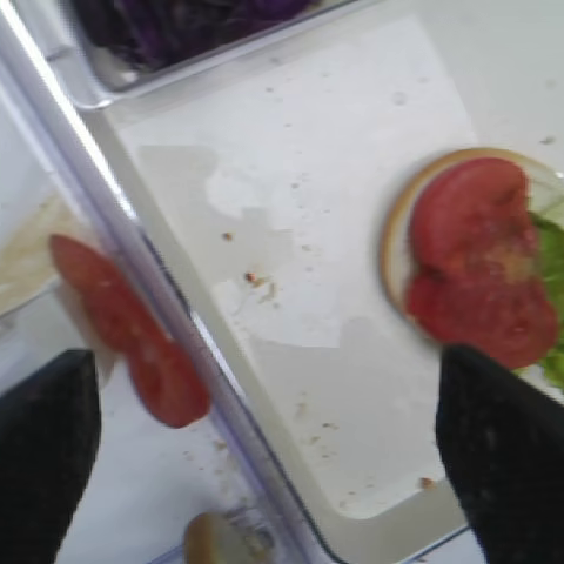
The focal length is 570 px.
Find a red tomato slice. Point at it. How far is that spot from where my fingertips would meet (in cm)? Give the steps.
Where the fingertips would meet: pixel (270, 388), depth ≈ 12.1 cm
Red tomato slice: pixel (168, 387), depth ≈ 21.8 cm
Ahead = object depth − fingertip depth = 21.8 − 12.1 = 9.7 cm
Right of the fingertips ≈ -3.8 cm
Down from the fingertips ≈ 2.2 cm
Distance = √(ahead² + right² + down²) = √(9.7² + (-3.8)² + 2.2²) = 10.6 cm
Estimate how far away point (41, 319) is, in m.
0.19
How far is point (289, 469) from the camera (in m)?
0.27
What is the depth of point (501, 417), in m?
0.09
